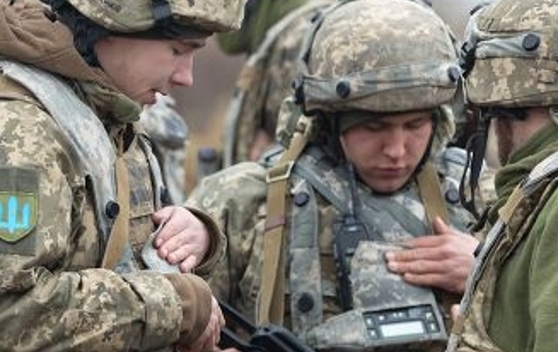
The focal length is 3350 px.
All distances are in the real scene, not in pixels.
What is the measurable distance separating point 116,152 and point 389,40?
70.3 inches

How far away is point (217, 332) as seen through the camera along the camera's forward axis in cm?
962

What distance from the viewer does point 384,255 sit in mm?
11056

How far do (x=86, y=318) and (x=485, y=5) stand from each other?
2.02 m

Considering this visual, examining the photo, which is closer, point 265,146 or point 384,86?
point 384,86

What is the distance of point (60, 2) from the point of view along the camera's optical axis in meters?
9.58

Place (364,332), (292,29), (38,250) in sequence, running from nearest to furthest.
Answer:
(38,250), (364,332), (292,29)

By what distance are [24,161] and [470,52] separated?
1529 mm

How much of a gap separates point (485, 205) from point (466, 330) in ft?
7.84

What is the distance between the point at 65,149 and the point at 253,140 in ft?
21.2

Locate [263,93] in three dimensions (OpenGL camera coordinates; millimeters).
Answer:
(-71, 381, -15415)

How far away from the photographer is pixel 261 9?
639 inches

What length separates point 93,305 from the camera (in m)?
8.83

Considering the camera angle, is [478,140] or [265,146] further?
[265,146]

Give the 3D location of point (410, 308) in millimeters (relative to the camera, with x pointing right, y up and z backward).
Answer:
(430, -433, -10959)

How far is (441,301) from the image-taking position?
36.8 feet

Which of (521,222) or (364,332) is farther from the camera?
(364,332)

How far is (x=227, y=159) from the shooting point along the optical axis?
15437 mm

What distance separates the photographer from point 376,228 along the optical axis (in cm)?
1121

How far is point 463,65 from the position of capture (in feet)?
32.3

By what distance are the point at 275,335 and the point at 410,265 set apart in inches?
27.9

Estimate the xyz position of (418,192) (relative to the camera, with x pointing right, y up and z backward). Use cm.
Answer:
(48, -6, -1149)

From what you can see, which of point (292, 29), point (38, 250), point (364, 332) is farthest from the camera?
point (292, 29)
